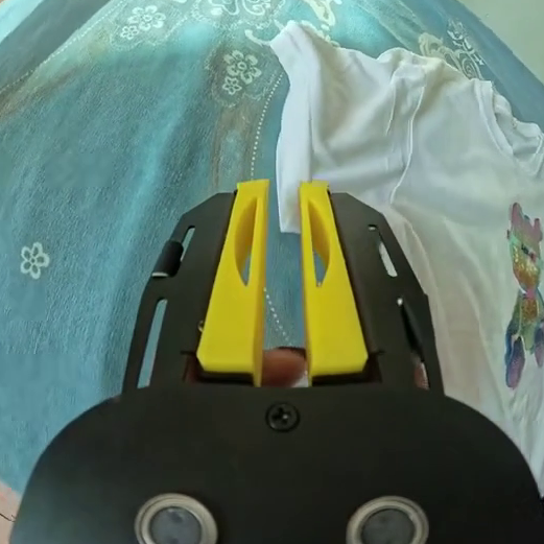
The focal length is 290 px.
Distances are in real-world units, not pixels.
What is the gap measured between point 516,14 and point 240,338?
892 millimetres

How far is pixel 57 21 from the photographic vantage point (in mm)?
165

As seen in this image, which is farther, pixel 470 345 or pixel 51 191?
pixel 470 345

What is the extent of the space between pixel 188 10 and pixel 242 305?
309mm

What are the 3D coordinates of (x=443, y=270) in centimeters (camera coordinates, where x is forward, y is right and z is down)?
(28.0, 17.8, 0.7)

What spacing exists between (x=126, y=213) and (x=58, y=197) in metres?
0.053

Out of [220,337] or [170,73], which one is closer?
[220,337]

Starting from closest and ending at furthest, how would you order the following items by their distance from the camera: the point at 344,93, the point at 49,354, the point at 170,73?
the point at 49,354, the point at 170,73, the point at 344,93

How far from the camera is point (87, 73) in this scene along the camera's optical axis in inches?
7.11

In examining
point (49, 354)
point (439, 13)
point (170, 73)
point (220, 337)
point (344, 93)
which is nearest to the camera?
point (220, 337)

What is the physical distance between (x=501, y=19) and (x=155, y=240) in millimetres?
880

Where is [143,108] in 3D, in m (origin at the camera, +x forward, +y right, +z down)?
(0.197, -0.106, -0.125)

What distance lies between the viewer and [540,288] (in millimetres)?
349

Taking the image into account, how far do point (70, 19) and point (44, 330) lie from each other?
277 millimetres

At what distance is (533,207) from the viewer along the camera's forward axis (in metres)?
0.361

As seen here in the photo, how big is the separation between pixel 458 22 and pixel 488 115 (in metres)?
0.270

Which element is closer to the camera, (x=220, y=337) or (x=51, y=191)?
(x=220, y=337)

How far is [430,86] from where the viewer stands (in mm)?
283

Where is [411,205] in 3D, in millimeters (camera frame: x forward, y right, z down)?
(269, 141, -62)

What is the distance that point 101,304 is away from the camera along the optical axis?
0.592ft

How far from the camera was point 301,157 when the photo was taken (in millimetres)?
217

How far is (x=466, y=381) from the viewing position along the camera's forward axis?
27.6 cm

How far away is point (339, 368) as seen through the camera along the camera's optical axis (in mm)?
69
